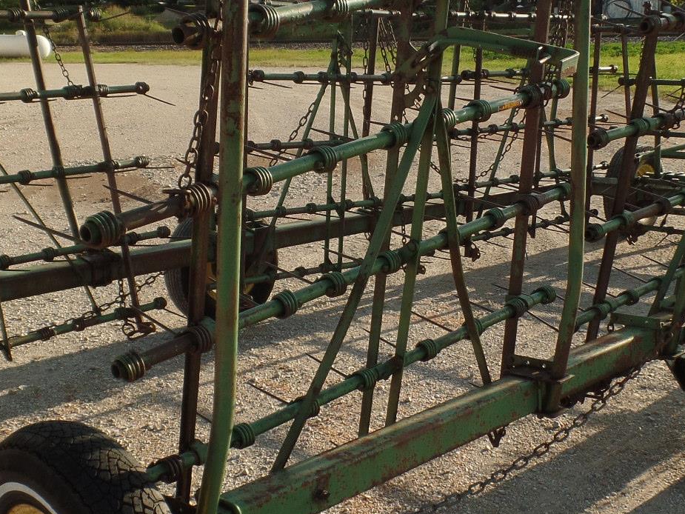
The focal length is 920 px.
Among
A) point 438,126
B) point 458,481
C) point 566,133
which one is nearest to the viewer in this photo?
point 438,126

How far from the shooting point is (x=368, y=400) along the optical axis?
353 centimetres

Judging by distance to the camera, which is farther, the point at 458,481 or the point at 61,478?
the point at 458,481

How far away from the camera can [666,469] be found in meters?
4.56

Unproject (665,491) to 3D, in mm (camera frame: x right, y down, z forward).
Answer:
(1552, 1127, 4353)

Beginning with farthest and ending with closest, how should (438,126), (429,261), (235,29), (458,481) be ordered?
(429,261)
(458,481)
(438,126)
(235,29)

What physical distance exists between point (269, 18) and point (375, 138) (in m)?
0.58

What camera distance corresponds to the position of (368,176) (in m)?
6.24

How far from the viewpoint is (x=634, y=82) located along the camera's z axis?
4958mm

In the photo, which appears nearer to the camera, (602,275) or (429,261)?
(602,275)

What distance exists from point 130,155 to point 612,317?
30.2 ft

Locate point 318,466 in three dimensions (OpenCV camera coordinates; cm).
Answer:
(-8, 70, 304)

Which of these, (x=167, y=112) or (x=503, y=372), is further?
(x=167, y=112)

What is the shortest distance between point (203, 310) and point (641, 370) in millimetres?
3627

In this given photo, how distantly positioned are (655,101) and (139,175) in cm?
747

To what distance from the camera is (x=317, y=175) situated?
1133 centimetres

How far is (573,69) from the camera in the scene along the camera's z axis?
3541 mm

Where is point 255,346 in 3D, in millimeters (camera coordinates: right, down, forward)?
(-590, 610, 6178)

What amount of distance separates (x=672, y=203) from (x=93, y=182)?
8.08m

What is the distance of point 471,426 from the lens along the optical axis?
3516mm

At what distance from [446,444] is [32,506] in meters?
1.50

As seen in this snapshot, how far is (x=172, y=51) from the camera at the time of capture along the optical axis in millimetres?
37155

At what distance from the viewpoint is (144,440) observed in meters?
4.80
